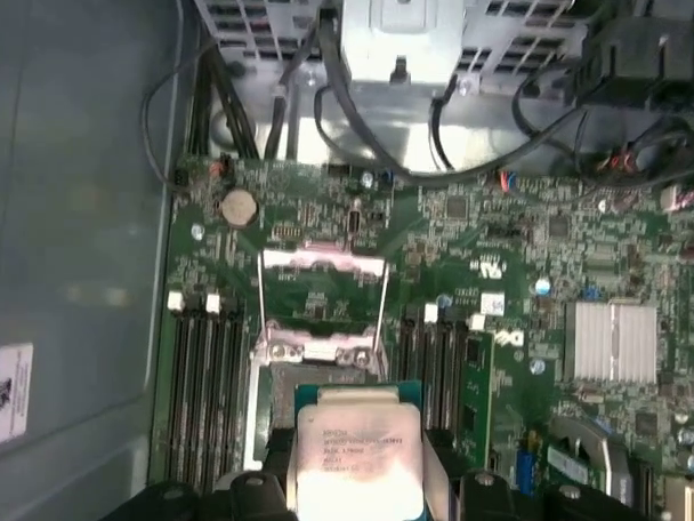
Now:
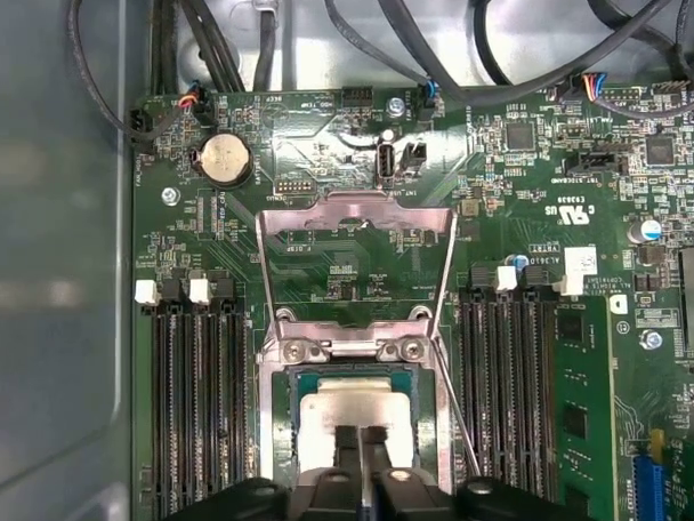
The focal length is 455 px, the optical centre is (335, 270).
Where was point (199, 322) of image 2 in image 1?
[210, 325]
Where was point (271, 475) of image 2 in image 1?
[252, 440]
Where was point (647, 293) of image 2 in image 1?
[539, 331]
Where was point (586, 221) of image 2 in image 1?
[499, 275]
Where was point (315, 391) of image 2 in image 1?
[289, 382]
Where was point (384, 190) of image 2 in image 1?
[352, 240]
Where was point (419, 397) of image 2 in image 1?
hidden
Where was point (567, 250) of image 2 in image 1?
[483, 296]
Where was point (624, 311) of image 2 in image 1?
[521, 343]
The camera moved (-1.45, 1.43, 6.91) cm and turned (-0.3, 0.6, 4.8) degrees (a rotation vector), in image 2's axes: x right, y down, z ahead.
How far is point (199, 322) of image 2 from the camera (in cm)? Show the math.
In image 1: (210, 325)
Lens distortion: small
Corrected for the turn = (210, 325) rotated by (0.3, -0.6, -4.8) degrees = (210, 333)
Disparity in x = 210 - 199 = 11 px
Pixels from centre = 210 - 335 = -125 px
Depth = (focal length * move right - pixels from centre * move ahead) / disparity = (455 * (-1.45) - (-125) * 6.91) / 11 = (-659.75 - (-863.75)) / 11 = 204 / 11 = 18.5 cm
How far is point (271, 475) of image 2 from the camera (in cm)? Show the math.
In image 1: (252, 440)
Lens distortion: small
Corrected for the turn = (252, 440) rotated by (0.3, -0.6, -4.8) degrees = (262, 444)
Disparity in y = 444 - 475 = -31 px
Pixels from centre = 444 - 270 = 174 px
Depth = (focal length * move down - pixels from centre * move ahead) / disparity = (455 * 1.43 - 174 * 6.91) / (-31) = (650.65 - 1202.34) / (-31) = -551.69 / (-31) = 17.8 cm
